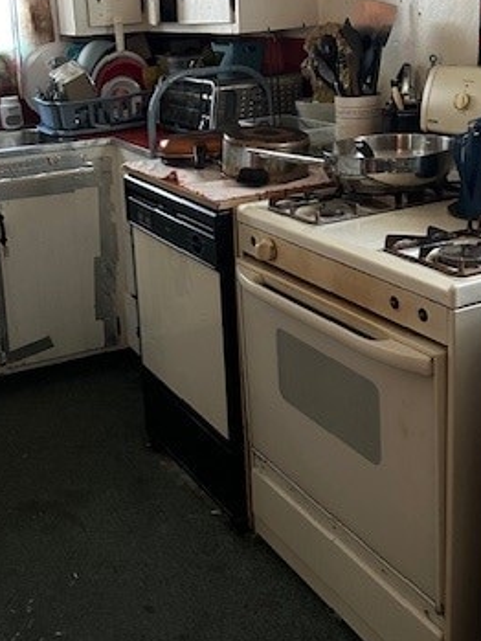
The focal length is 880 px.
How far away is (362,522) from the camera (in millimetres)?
1899

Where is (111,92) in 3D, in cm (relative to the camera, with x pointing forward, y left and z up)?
(329, 49, 87)

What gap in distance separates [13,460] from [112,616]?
33.1 inches

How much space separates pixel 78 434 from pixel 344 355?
1.43m

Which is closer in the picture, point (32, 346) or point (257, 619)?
point (257, 619)

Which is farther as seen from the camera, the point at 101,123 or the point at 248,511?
the point at 101,123

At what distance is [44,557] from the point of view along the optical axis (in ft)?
7.74

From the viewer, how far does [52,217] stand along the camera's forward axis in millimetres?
3173

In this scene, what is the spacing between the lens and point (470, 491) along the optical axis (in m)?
1.65

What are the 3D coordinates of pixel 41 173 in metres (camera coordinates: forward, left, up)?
(3.11, 0.72, 0.53)

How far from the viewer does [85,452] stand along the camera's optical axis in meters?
2.86

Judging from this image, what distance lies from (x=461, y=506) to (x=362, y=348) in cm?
33

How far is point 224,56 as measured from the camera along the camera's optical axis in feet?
9.83

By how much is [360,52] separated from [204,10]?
85 cm

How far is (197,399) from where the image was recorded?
2459 millimetres

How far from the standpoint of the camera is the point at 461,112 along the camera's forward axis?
2236mm

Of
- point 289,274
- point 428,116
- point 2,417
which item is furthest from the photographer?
point 2,417

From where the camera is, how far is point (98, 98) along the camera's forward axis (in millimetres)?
3202

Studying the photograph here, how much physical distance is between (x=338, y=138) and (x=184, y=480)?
1.10 metres

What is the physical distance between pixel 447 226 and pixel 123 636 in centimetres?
117

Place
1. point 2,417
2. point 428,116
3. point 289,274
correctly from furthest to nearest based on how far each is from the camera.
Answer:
point 2,417, point 428,116, point 289,274

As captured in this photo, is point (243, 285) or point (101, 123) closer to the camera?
point (243, 285)

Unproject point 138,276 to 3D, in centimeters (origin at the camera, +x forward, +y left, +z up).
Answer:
(268, 31, 13)
